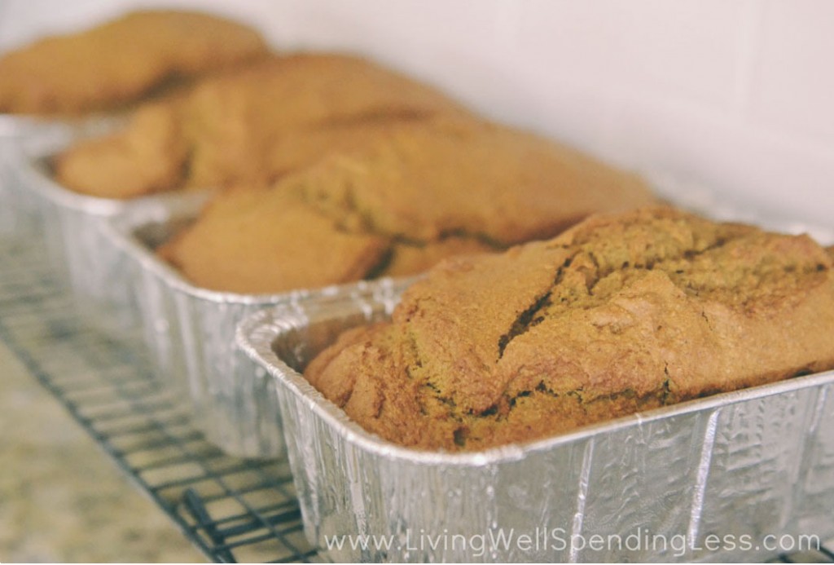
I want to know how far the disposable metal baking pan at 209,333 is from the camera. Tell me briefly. About 49.7 cm from the camera.
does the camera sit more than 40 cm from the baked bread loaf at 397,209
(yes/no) Yes.
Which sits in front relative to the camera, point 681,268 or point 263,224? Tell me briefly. Should be point 681,268.
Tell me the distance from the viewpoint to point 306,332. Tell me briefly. About 46.6 cm from the camera.
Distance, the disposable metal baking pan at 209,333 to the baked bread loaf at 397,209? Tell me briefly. Close to 8.2 cm.
